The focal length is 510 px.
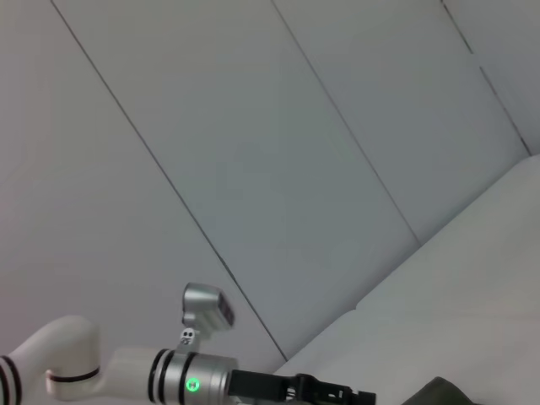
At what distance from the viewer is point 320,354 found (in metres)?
0.872

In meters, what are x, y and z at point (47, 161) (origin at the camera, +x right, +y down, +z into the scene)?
(-0.384, -0.072, 0.872)

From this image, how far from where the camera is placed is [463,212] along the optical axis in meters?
1.119

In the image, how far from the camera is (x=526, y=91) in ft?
3.762

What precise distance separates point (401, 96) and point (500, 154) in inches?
11.20

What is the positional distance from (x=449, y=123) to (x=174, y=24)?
637 mm

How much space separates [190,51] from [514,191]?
2.303 feet

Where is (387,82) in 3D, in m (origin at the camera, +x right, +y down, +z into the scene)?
(0.248, -0.269, 1.129)

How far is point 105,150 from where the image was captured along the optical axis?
2.971ft

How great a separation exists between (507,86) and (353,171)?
43.5 cm

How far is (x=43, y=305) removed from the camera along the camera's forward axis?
840 mm

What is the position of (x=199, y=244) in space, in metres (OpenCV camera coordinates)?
(-0.138, 0.073, 0.938)

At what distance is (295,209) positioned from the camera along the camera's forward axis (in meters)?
1.012

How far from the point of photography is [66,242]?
34.04 inches

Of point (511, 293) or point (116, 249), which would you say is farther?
point (116, 249)

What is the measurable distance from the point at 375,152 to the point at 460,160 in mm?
215

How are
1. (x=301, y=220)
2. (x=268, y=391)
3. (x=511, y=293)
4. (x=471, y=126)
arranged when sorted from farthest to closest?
(x=471, y=126) > (x=301, y=220) > (x=511, y=293) > (x=268, y=391)

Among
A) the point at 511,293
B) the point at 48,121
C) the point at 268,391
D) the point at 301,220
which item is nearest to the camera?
the point at 268,391

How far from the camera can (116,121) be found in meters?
0.918

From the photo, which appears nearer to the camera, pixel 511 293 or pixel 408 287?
pixel 511 293

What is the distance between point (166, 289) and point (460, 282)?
49.3cm

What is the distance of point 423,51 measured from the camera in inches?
46.17

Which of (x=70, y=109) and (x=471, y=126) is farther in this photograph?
(x=471, y=126)
